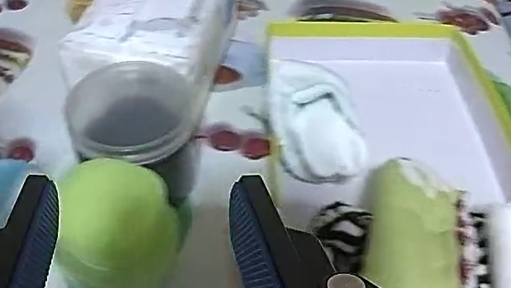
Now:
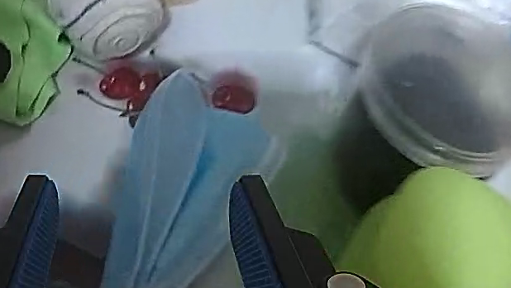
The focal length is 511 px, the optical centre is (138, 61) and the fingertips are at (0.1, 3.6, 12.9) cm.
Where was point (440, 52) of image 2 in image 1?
[117, 93]
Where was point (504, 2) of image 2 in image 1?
[178, 47]
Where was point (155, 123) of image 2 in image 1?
out of view
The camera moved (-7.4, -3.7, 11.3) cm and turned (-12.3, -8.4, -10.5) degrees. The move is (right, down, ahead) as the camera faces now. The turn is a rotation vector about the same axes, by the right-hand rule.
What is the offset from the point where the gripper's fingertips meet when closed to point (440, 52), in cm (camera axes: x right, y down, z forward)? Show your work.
Same point in image 1: (117, 93)
Lens distortion: too large to triangulate
Depth ≈ 15.4 cm
Right of the camera ≈ 10.4 cm
Down from the camera ≈ -0.3 cm
Offset = (right, down, depth) - fingertips = (10.4, -0.3, 15.4) - (0.1, 3.6, 12.9) = (10.3, -3.9, 2.5) cm
Between the fingers? no
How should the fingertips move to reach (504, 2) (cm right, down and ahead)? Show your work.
Same point in image 1: (178, 47)
Lens distortion: too large to triangulate
Depth ≈ 16.4 cm
Right of the camera ≈ 14.6 cm
Down from the camera ≈ -2.4 cm
Offset = (right, down, depth) - fingertips = (14.6, -2.4, 16.4) - (0.1, 3.6, 12.9) = (14.5, -6.0, 3.5) cm
Between the fingers? no
